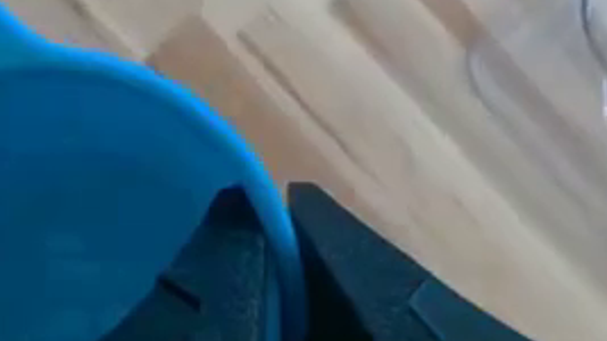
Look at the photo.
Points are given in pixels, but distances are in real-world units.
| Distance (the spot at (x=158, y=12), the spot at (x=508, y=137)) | 0.199 m. |
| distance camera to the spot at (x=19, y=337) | 0.119 m. |
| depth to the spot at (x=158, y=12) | 0.353 m. |
